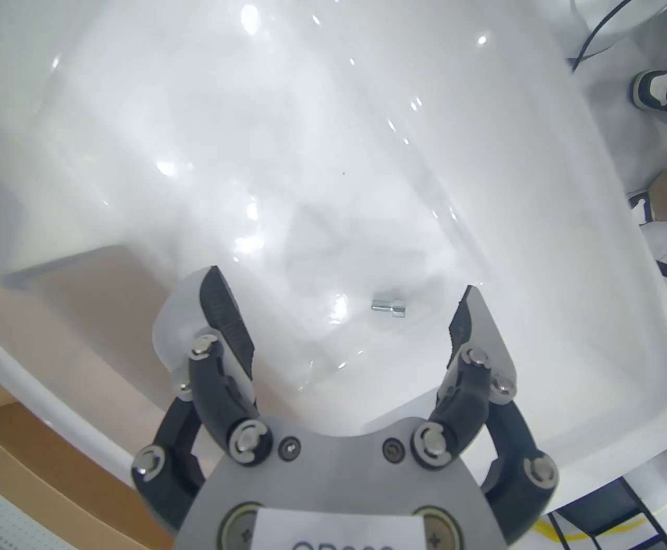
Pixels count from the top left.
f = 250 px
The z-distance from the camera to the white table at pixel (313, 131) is 13 cm.
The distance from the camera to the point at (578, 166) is 13 cm.
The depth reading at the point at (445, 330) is 18 cm.
